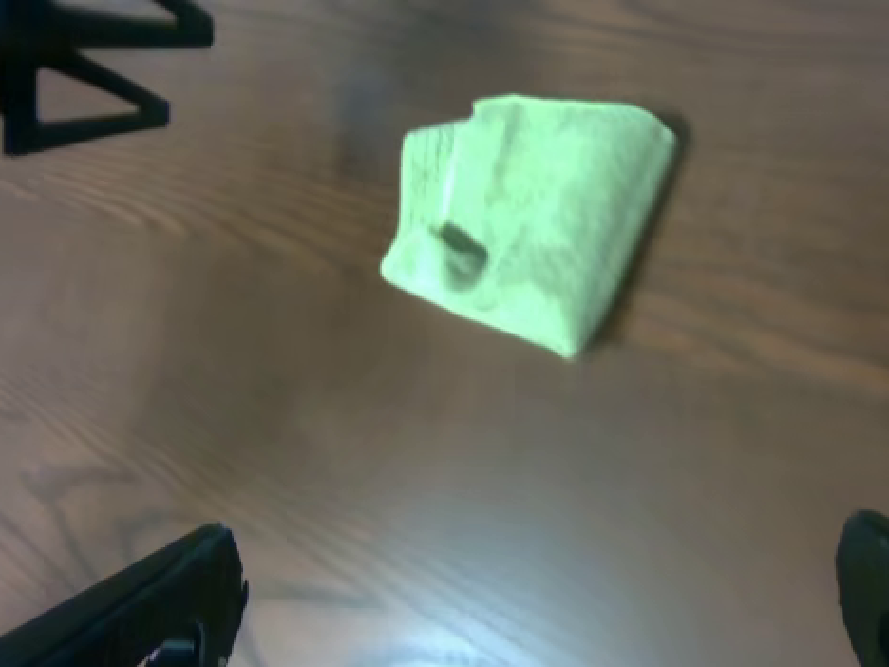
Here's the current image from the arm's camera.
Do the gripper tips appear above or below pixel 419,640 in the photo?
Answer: above
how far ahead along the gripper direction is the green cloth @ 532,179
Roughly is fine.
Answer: roughly 0.29 m
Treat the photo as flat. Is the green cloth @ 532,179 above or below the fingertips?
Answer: above
